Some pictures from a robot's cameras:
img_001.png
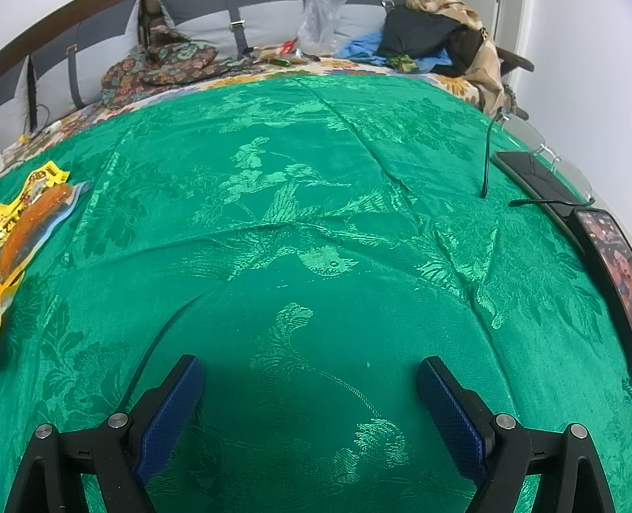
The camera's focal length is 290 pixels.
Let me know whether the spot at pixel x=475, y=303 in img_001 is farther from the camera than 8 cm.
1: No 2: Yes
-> 2
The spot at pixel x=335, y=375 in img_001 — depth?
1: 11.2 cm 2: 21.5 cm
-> 1
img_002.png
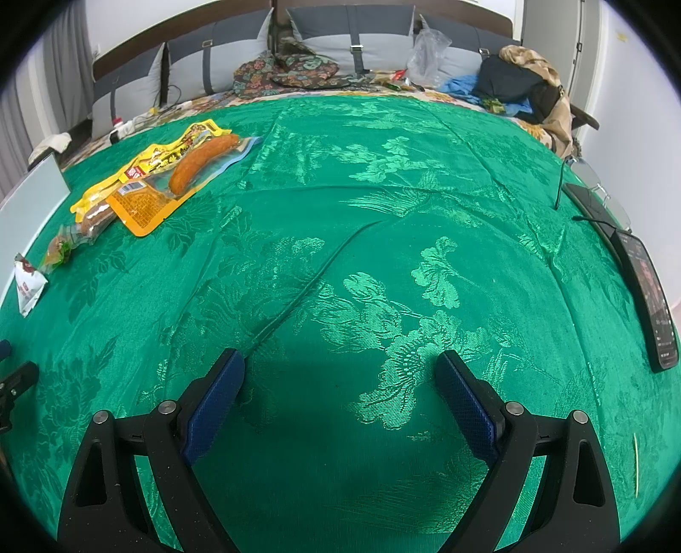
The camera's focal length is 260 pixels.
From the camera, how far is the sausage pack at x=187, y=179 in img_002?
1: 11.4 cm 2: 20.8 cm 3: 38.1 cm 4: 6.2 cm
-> 2
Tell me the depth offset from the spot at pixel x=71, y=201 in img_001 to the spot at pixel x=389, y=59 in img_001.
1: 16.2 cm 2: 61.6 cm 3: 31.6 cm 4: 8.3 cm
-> 2
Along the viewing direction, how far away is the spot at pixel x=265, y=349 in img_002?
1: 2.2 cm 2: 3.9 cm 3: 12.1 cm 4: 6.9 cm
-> 3
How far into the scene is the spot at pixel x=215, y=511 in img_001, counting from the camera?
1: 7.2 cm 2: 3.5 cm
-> 1
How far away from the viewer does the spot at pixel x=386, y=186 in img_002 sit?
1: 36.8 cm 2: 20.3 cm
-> 2
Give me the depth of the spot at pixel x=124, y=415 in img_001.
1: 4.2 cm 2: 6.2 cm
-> 2
